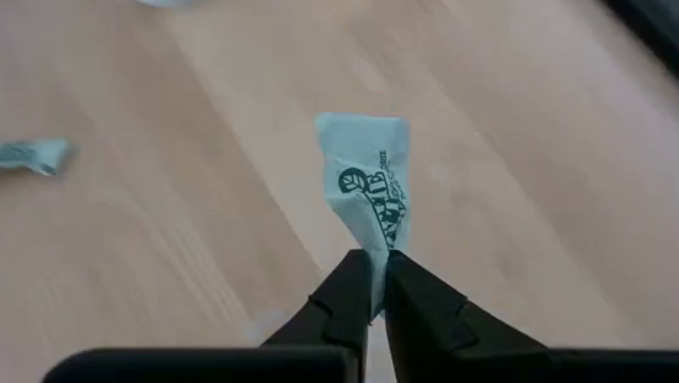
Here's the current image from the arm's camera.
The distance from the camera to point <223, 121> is 25.9 centimetres.
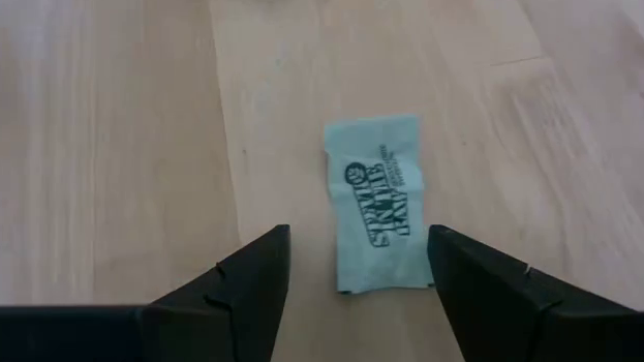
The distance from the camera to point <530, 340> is 6.1 centimetres.
